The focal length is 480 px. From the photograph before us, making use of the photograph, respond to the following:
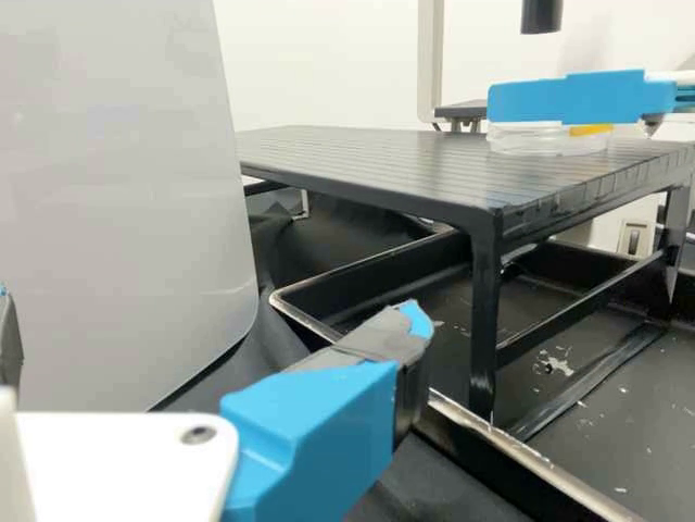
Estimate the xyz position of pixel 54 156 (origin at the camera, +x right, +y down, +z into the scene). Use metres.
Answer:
(-0.157, -0.058, 0.266)

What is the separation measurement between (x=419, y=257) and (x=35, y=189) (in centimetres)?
37.4

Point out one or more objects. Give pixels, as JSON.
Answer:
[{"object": "dish", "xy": [543, 135]}]

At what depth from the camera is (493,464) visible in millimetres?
270

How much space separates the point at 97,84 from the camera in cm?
28.0

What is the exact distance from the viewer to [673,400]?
353 mm

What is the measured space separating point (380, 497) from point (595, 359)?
0.751 feet

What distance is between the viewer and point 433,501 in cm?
27.9

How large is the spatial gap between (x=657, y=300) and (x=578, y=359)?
109 mm

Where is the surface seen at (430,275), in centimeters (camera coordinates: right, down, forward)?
(9.8, 1.5, 55.7)

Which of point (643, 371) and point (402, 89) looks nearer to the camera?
point (643, 371)

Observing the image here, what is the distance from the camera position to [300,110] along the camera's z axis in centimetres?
109.8

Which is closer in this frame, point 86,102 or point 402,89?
point 86,102

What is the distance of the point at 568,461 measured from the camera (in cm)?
30.9

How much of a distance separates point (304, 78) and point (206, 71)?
2.549ft

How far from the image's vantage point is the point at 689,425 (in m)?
0.330

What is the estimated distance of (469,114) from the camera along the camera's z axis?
1.933 feet

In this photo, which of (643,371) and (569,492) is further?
(643,371)
